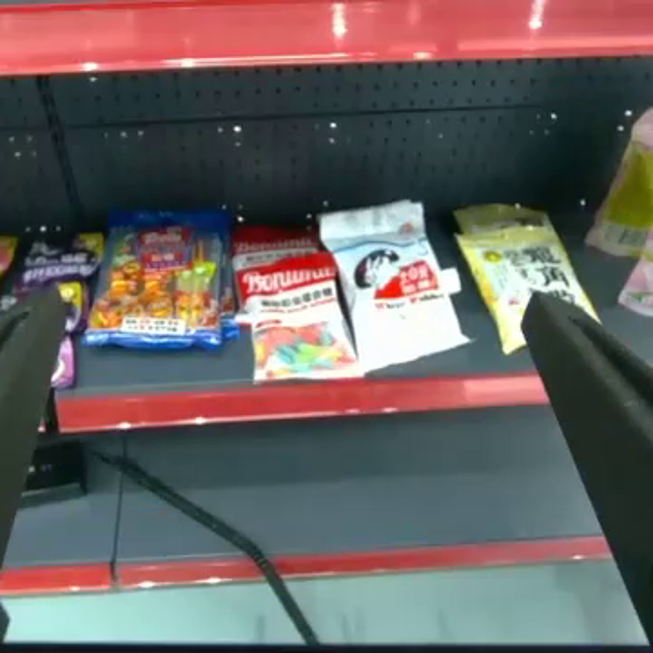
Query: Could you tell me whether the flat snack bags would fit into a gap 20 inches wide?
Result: yes
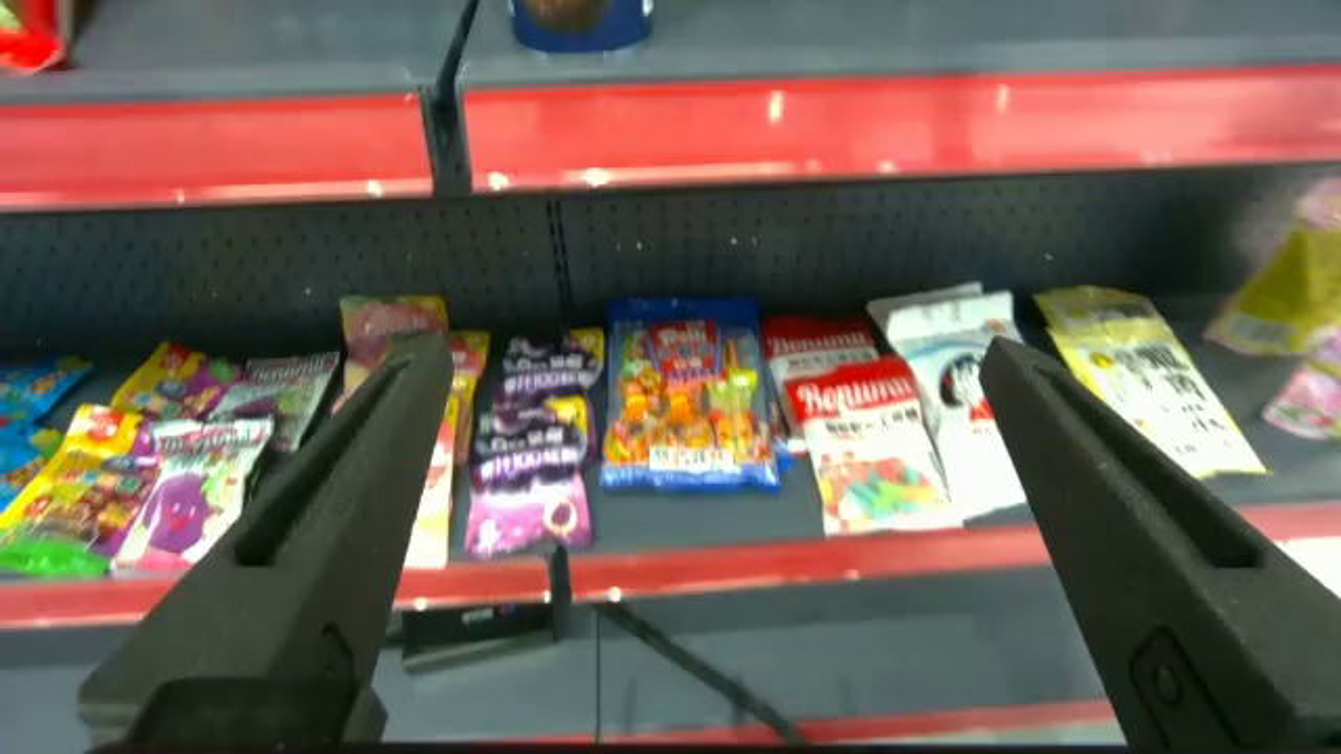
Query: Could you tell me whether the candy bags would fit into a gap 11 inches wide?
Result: yes
